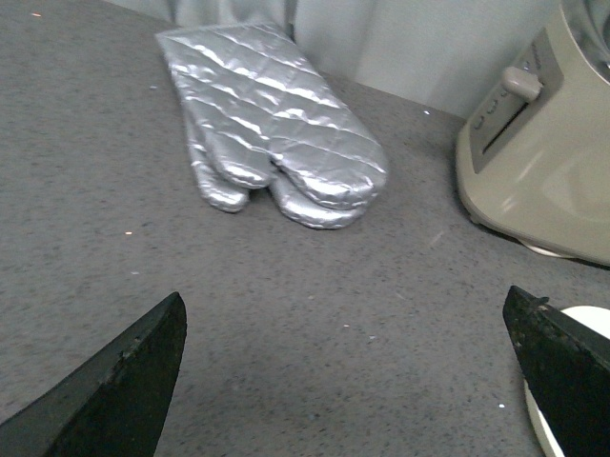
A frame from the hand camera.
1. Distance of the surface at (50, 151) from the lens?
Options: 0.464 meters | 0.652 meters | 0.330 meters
0.330 meters
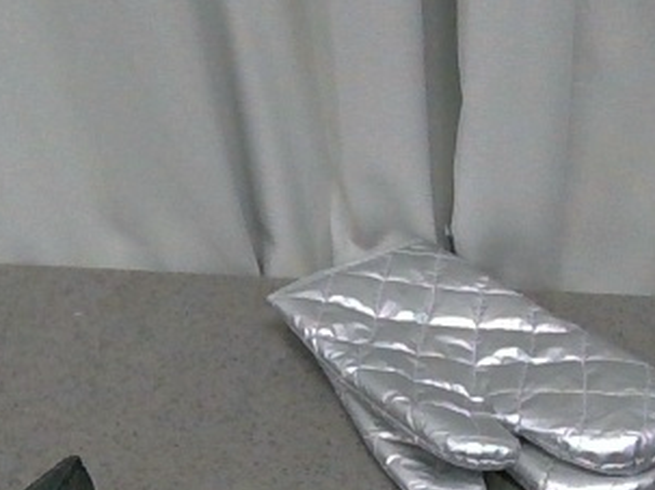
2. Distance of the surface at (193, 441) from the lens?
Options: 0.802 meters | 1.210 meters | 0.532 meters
0.532 meters
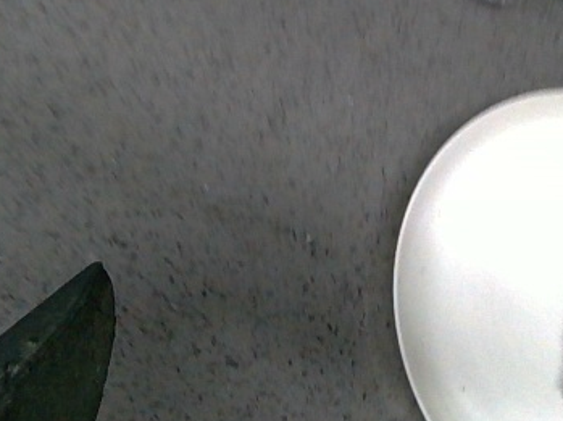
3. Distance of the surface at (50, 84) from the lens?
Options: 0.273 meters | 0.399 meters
0.273 meters
